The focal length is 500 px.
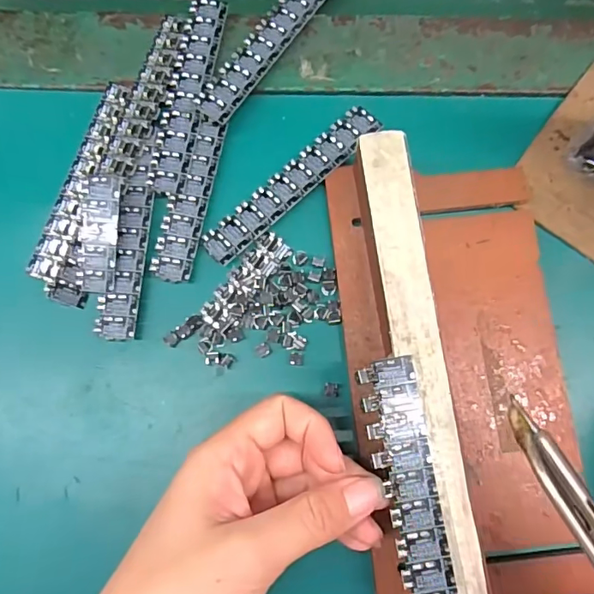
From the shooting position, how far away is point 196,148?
25.5 cm

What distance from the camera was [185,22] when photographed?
27.0cm

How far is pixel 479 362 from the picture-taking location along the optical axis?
23.5 cm

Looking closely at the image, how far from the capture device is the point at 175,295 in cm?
24.5

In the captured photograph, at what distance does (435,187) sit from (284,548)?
0.184m

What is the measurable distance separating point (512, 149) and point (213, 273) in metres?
0.169

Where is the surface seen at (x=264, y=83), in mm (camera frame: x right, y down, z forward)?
(-17, -114, 269)

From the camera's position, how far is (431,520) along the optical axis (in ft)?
0.627

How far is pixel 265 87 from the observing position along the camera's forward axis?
269 millimetres

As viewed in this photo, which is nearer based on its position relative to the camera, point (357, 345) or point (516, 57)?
point (357, 345)

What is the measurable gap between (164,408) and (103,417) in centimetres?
2.9

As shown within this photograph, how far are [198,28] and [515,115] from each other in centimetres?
17.5

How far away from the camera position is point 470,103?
270mm

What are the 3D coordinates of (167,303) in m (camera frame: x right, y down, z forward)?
(-0.063, 0.003, 0.244)

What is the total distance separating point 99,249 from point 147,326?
43mm

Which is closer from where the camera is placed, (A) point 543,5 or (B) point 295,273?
(B) point 295,273

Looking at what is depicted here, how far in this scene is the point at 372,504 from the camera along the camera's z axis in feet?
0.620

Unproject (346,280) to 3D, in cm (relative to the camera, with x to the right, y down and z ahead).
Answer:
(2.4, -0.8, 24.4)

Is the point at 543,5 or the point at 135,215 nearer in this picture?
the point at 135,215

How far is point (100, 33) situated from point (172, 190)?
10.4 centimetres

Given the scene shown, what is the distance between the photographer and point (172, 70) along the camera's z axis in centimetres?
26.3
